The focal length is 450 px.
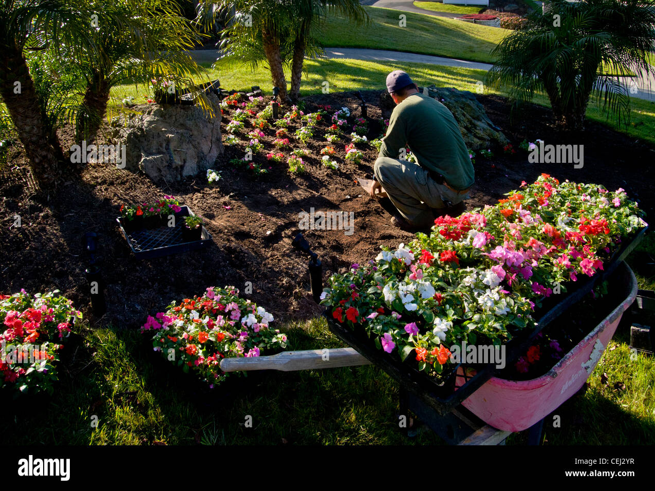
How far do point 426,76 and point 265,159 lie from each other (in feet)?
26.6

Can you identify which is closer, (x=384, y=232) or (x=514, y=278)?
(x=514, y=278)

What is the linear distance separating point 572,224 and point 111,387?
3.71 m

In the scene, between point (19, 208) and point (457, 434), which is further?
point (19, 208)

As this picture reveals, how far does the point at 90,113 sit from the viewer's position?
4.96 m

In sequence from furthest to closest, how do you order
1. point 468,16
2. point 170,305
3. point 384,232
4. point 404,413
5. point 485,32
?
point 468,16 → point 485,32 → point 384,232 → point 170,305 → point 404,413

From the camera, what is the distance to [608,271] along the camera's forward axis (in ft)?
10.3

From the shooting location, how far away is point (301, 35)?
317 inches

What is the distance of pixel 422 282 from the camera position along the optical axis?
261 centimetres

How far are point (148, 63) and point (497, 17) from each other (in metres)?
31.2

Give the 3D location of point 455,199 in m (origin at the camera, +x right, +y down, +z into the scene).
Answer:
(1.50, -0.54, 5.22)

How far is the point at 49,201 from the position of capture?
4878mm

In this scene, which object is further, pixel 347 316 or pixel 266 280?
pixel 266 280

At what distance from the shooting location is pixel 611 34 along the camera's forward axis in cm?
704

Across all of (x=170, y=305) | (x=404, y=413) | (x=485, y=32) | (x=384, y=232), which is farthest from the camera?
(x=485, y=32)

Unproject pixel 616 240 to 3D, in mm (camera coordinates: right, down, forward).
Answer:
(2212, -41, 3417)

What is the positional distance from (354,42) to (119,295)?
16172 millimetres

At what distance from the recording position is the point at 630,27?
7.40 meters

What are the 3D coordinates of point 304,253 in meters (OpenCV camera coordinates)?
(-0.24, 0.09, 4.81)

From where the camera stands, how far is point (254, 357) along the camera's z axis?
276 cm

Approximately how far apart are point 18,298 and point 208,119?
360 cm

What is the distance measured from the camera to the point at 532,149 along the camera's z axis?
7565 millimetres

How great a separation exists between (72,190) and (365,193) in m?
3.58
